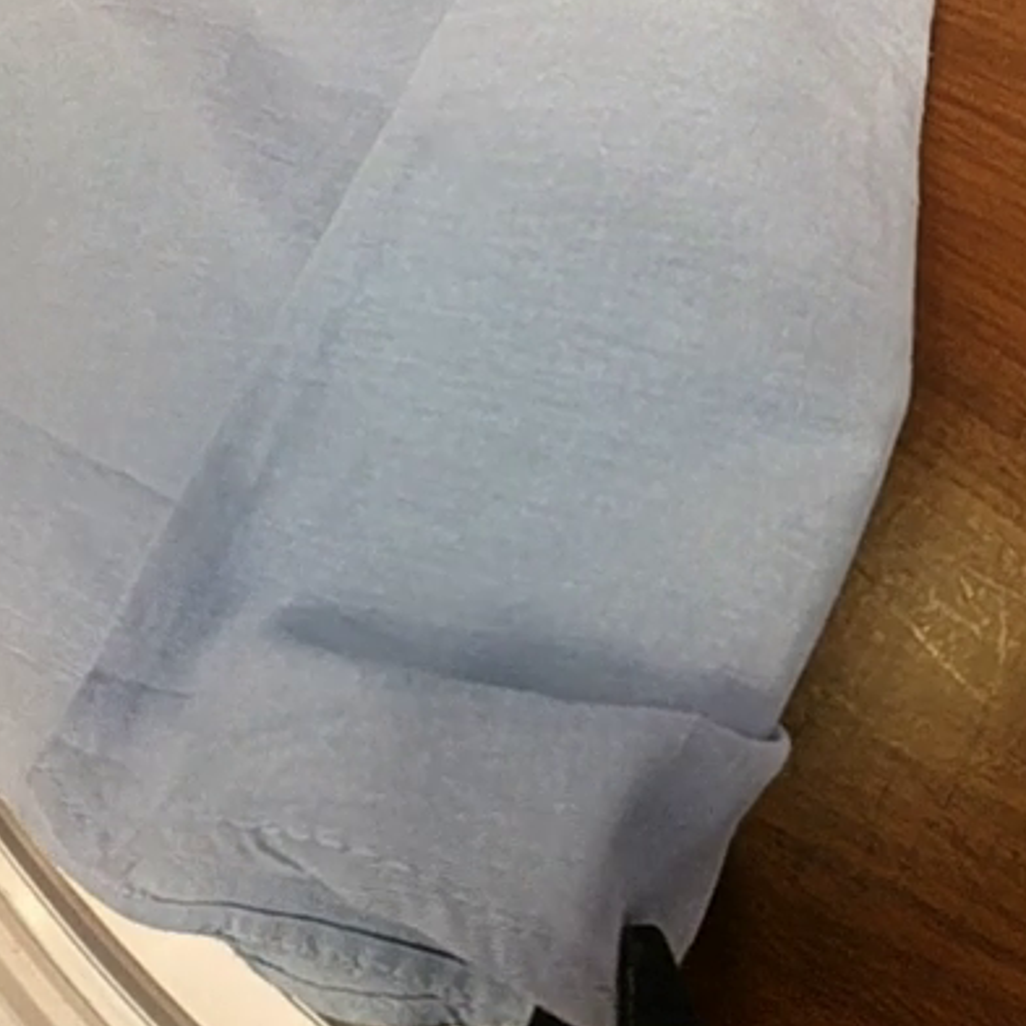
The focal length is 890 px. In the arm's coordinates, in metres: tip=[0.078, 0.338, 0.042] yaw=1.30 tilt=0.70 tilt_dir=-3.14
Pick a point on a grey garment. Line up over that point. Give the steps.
Grey garment: at (332, 345)
Going straight down, the gripper lands at: (660, 913)
Error right in the image ≈ -0.047 m
Error up in the image ≈ 0.088 m
Image right, in the arm's axes = (cos(yaw), sin(yaw)) = (cos(1.30), sin(1.30)) = (0.267, 0.964)
Image up, in the arm's axes = (-sin(yaw), cos(yaw)) = (-0.964, 0.267)
Move = error right × image right + error up × image up = -0.047 × (0.267, 0.964) + 0.088 × (-0.964, 0.267) = (-0.097, -0.022) m
New position = tip + move = (0.078, 0.338) + (-0.097, -0.022) = (-0.019, 0.316) m
Distance to move = √((-0.097)² + (-0.022)²) = 0.099 m
Lined up already (within 0.02 m)? 0.099 ≥ 0.02, so no
